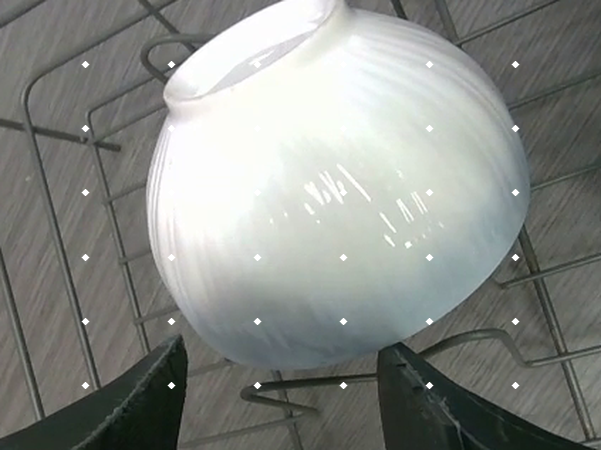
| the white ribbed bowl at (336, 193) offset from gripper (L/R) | right 1.2 cm |
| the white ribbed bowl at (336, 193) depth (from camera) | 12.5 cm |
